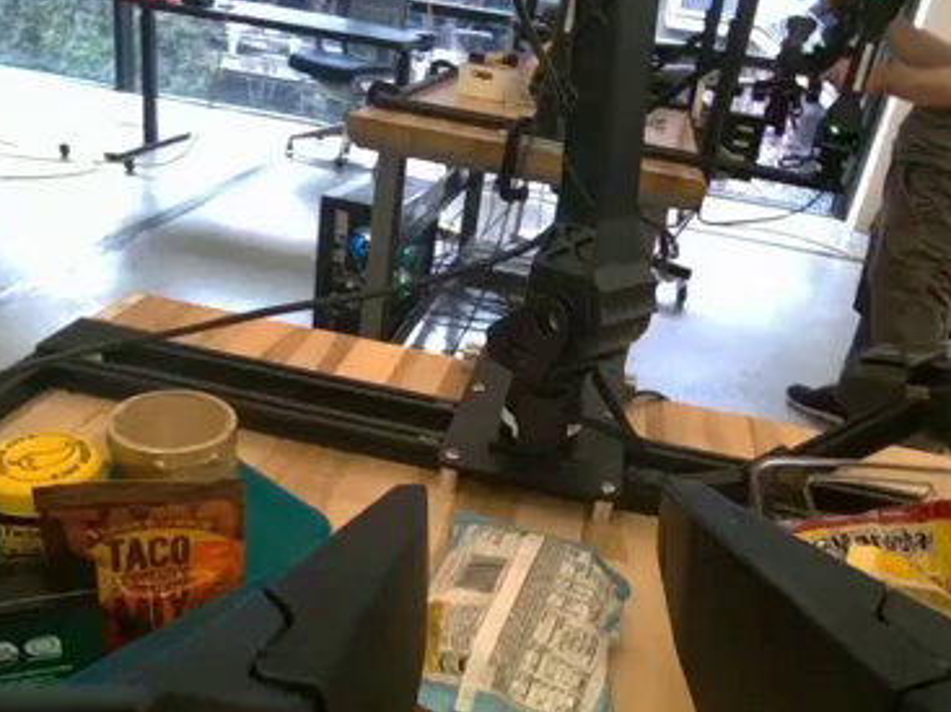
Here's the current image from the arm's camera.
the small packet seen at x=154, y=529 offset from the gripper tips along pointing direction: 21.5 cm
jaw alignment to the small packet seen at x=154, y=529: 14.9 cm left, then 12.6 cm down
